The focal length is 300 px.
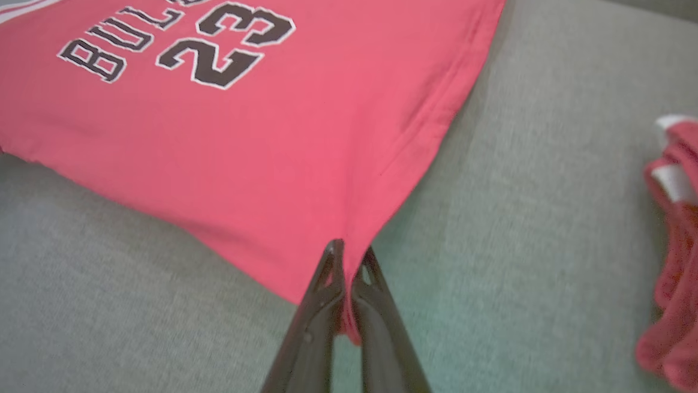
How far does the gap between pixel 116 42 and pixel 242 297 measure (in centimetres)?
22.9

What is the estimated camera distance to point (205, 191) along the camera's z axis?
16.9cm

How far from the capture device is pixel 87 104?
0.656 ft

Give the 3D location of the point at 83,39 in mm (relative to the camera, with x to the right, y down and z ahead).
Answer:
(-213, -126, 234)

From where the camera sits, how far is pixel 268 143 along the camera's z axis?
17.9 centimetres

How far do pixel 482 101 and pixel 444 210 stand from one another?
0.081m

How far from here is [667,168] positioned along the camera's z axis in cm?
14.4

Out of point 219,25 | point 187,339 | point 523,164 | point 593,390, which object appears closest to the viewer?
point 593,390

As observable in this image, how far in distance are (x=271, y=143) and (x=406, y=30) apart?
0.391ft

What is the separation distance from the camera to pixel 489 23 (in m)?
0.211

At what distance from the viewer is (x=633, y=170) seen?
0.171 m

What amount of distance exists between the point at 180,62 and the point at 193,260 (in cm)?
14.5

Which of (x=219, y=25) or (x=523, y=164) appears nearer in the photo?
(x=523, y=164)

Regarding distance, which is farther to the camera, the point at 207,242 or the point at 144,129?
the point at 144,129

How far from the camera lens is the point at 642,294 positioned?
14.3 centimetres

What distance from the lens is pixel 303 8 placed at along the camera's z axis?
23.3 cm

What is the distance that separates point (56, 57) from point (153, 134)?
12.8cm

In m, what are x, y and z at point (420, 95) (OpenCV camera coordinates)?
(0.041, -0.058, 0.176)

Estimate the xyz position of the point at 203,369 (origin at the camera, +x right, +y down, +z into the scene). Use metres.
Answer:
(-0.079, 0.093, 0.149)

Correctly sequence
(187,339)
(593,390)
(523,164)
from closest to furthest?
(593,390) < (187,339) < (523,164)

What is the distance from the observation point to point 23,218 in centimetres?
19.7
